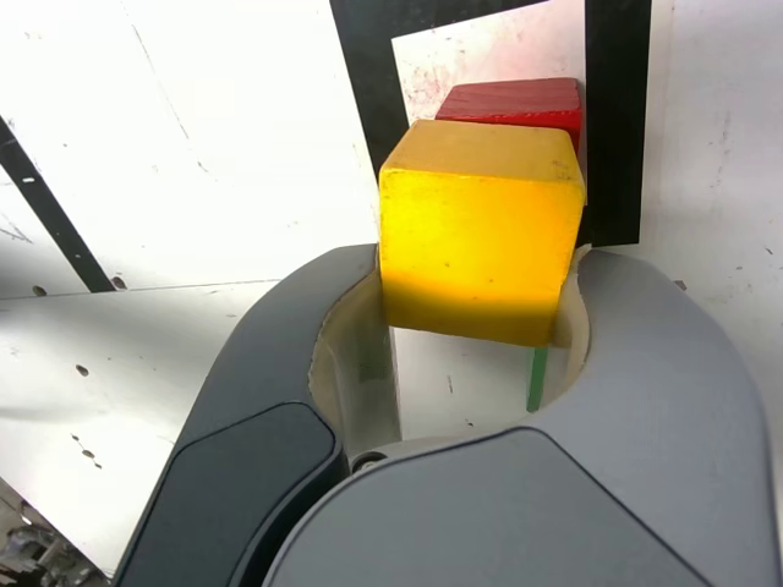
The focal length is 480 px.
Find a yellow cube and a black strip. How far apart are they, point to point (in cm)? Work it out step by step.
Yellow cube: at (482, 201), depth: about 9.3 cm
Black strip: at (82, 259), depth: about 26.3 cm
Offset in the image plane: about 18.8 cm
Depth offset = 26.3 - 9.3 = 17.0 cm
Distance = sqrt(offset in the image plane^2 + depth offset^2) = sqrt(18.8^2 + 17.0^2) = 25.3 cm
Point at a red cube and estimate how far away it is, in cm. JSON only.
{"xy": [523, 103], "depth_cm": 13.6}
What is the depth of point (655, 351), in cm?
7.4
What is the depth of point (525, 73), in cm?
15.9
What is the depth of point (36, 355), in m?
0.331
